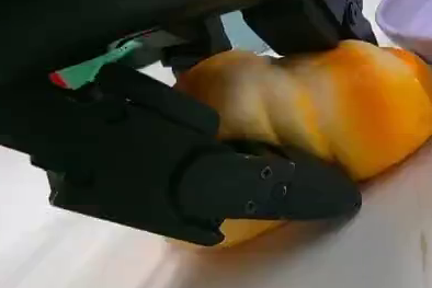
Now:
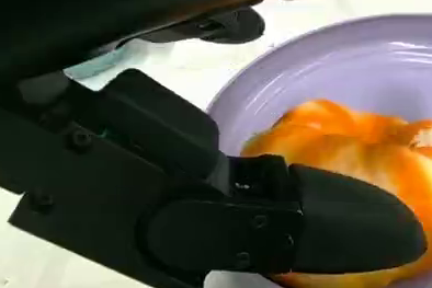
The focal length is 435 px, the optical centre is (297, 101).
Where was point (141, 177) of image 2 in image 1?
on the gripper
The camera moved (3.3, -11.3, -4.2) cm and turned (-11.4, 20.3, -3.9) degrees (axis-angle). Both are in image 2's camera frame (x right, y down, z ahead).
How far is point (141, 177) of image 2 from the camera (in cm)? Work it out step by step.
In image 1: it moves with the camera, so can't triangulate
Estimated depth ≈ 8.6 cm
